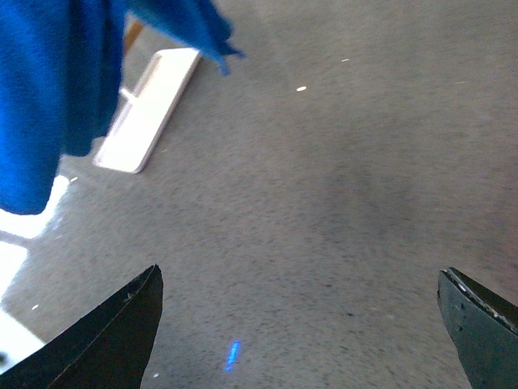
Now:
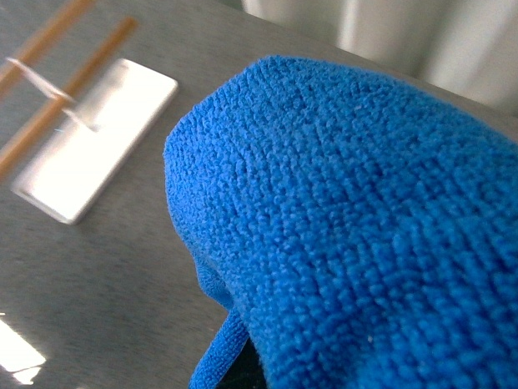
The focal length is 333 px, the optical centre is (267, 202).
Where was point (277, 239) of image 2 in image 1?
out of view
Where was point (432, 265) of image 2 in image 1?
out of view
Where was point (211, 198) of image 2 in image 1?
out of view
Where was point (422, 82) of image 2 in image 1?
out of view
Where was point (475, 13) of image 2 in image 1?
out of view
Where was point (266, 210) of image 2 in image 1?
out of view
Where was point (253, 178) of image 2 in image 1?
out of view
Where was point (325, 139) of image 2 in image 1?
out of view
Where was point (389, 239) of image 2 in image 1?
out of view
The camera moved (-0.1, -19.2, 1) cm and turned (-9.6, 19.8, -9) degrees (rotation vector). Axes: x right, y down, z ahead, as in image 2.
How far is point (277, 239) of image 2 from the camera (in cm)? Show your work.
Same point in image 1: out of view, so can't triangulate
Depth ≈ 6.3 cm
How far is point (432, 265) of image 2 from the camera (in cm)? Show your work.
Same point in image 1: out of view, so can't triangulate
Depth ≈ 5.8 cm
